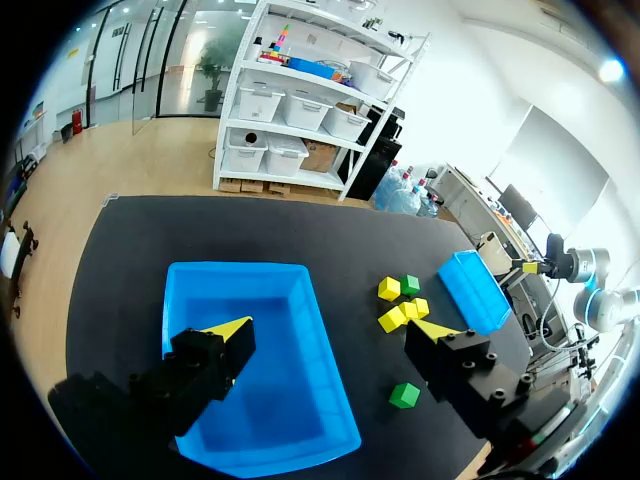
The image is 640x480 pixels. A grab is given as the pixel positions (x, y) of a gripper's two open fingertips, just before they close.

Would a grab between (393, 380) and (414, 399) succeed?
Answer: Yes

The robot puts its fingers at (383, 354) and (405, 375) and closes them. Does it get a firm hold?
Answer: No

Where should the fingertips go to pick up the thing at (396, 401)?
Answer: [[387, 412], [411, 382]]

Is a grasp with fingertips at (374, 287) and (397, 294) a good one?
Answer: Yes

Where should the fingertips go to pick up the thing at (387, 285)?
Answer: [[380, 273], [381, 307]]

